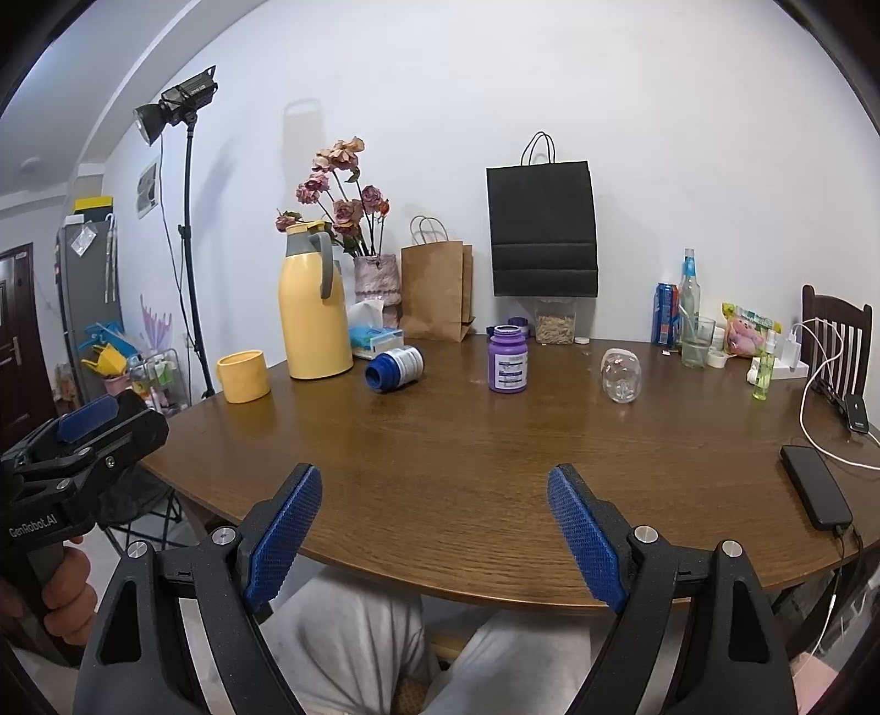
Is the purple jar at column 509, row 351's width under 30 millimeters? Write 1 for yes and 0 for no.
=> 0
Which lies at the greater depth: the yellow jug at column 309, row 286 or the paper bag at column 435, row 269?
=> paper bag
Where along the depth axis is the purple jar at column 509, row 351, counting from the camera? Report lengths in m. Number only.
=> 0.505
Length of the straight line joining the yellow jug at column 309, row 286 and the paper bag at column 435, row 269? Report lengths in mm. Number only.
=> 389
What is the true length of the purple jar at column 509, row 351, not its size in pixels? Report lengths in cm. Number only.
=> 10.5
